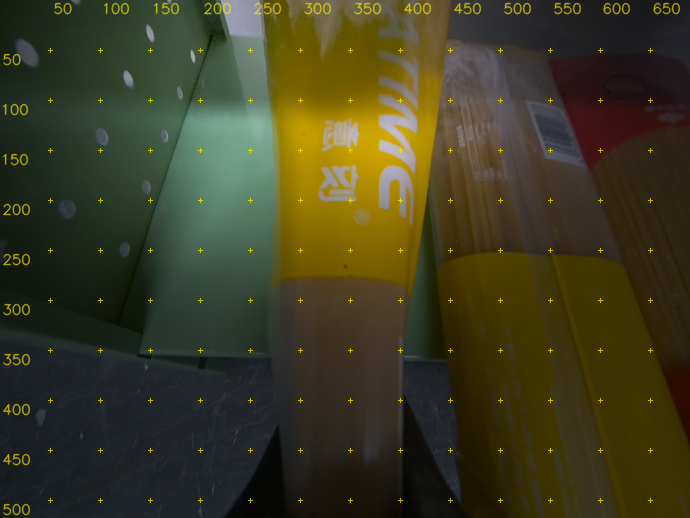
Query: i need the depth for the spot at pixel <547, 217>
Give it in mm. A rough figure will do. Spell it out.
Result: One hundred sixteen millimetres.
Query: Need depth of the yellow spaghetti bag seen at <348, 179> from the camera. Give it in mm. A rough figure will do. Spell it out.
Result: Seventy millimetres.
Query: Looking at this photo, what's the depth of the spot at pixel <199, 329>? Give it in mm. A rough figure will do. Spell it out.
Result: One hundred twenty millimetres.
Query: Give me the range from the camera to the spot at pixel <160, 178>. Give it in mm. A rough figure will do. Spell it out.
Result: One hundred forty-two millimetres.
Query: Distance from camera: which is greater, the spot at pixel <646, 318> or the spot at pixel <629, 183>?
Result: The spot at pixel <629, 183>.
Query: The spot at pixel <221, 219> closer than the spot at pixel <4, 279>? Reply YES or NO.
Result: NO.
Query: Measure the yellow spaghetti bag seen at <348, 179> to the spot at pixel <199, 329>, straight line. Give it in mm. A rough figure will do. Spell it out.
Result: Ninety millimetres.
